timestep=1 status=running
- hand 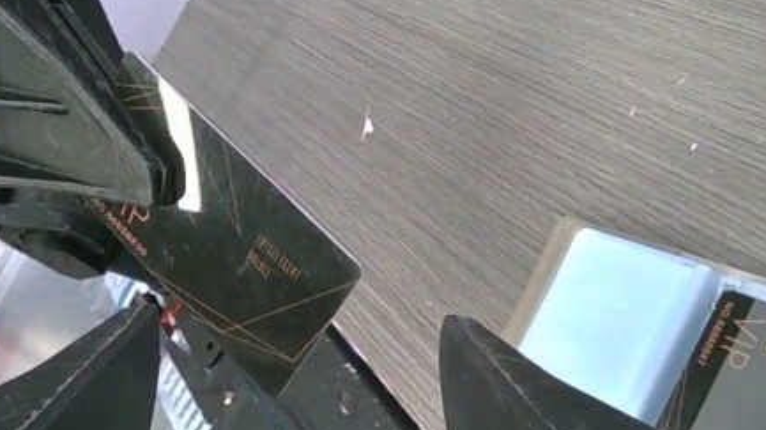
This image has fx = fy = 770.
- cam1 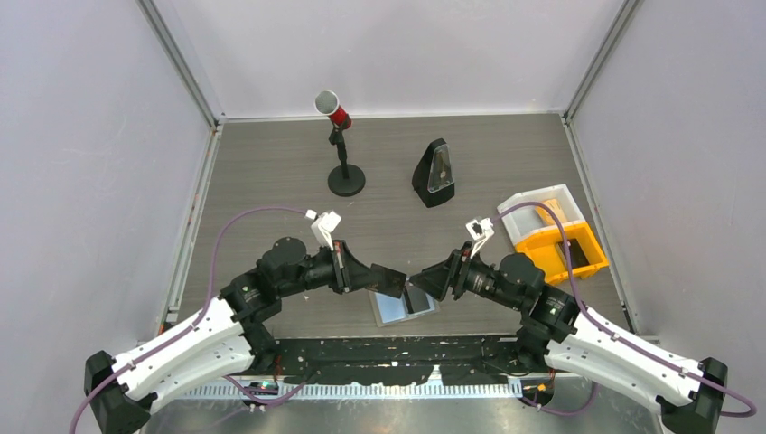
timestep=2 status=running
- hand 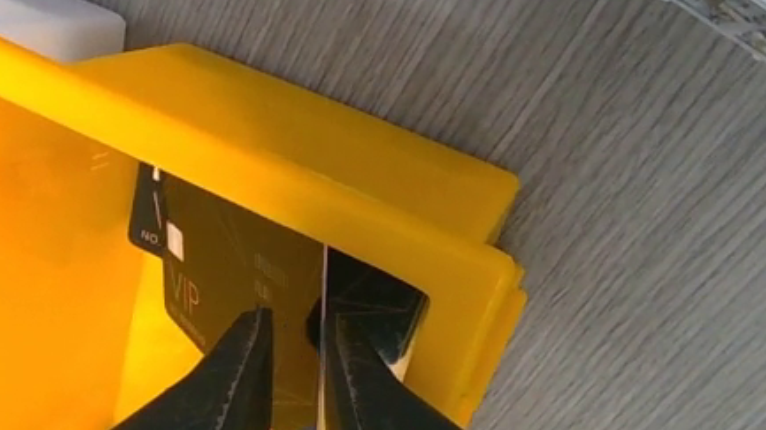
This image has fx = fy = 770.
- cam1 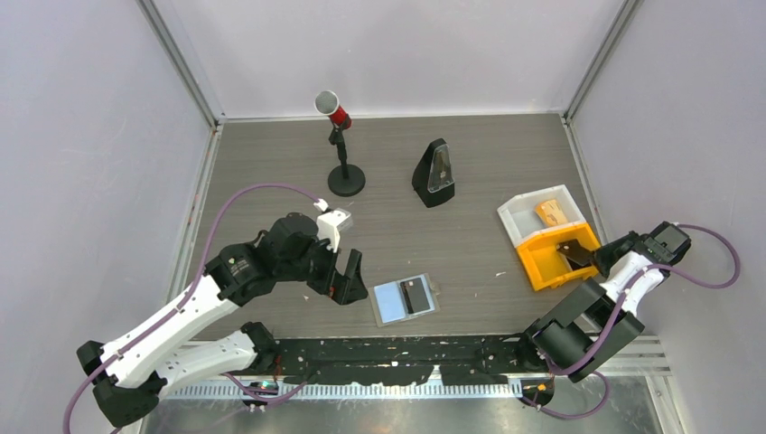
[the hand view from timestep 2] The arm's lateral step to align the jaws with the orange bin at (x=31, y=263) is 0.068 m to the left.
